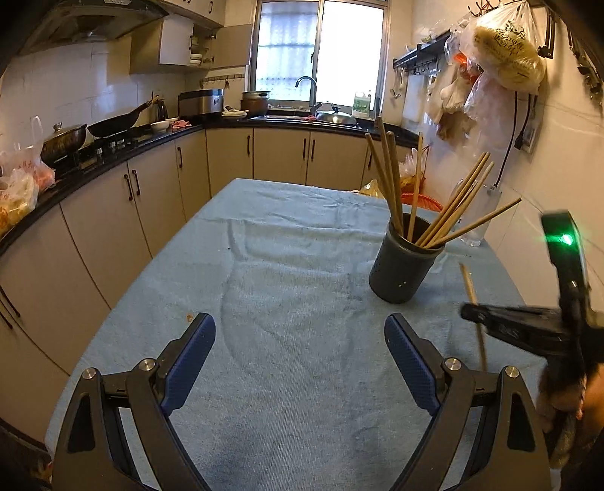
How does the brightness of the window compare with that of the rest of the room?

The window is considerably brighter than the rest of the room.

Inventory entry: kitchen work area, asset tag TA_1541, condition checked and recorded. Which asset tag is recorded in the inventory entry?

The recorded asset tag is TA_1541.

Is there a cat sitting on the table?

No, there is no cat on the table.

how far away is the dark grey utensil cup at column 406, row 264 from the blue cloth-covered table at column 283, row 340
Don't use digits.

one hundred sixty-nine millimetres

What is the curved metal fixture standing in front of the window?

It is a sink faucet.

